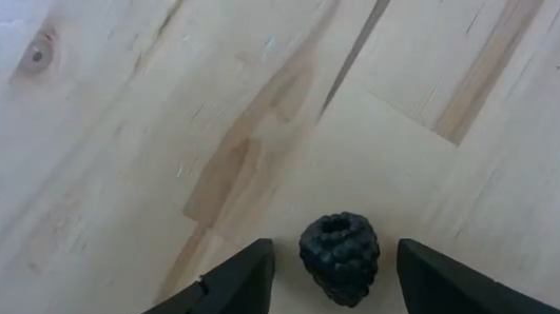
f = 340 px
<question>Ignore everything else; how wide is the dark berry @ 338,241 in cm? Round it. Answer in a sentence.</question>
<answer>That'd be about 2 centimeters.</answer>
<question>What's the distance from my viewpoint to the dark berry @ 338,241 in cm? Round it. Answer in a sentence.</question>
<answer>It's about 9 centimeters away.</answer>
